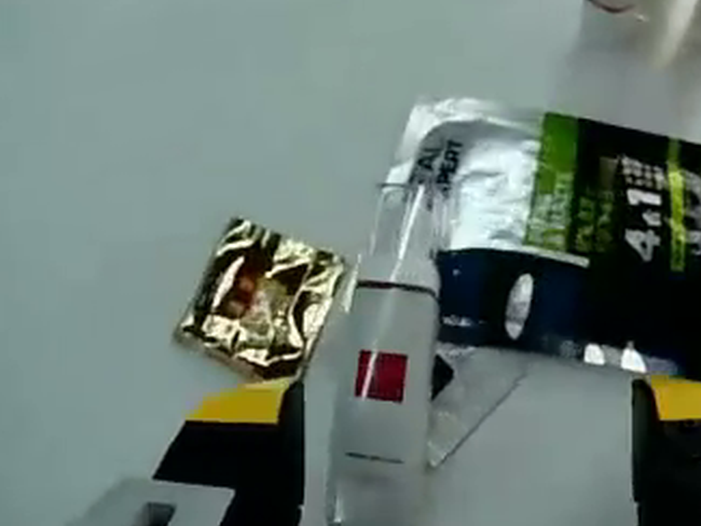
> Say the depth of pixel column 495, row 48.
21.9 centimeters
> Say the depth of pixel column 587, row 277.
16.0 centimeters
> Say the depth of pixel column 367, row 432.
13.0 centimeters
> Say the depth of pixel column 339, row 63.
23.6 centimeters
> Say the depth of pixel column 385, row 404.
13.1 centimeters
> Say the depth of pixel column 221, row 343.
18.7 centimeters
